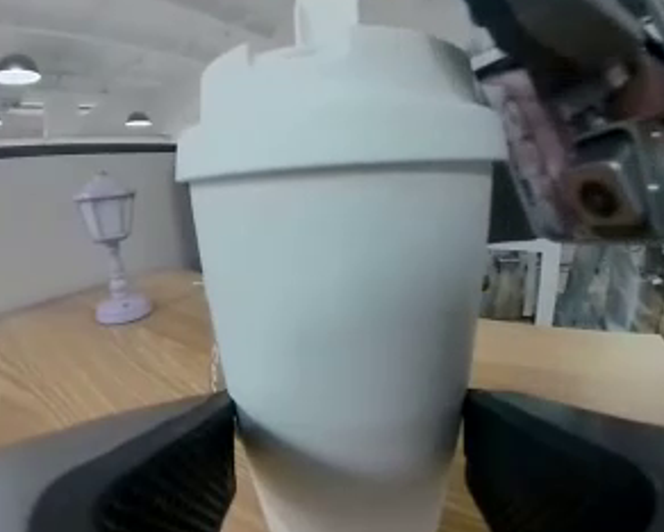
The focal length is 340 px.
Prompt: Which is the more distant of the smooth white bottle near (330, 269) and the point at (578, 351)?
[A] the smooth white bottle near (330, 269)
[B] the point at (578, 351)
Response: B

